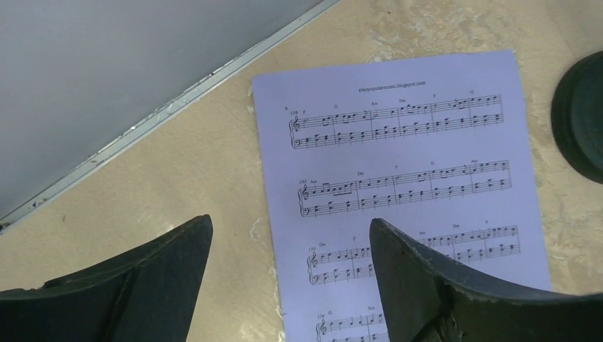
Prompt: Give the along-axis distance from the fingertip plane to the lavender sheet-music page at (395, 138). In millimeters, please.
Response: Close to 100 millimeters.

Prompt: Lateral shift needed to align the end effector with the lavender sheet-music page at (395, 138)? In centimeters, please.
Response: It's 7.8 centimeters right.

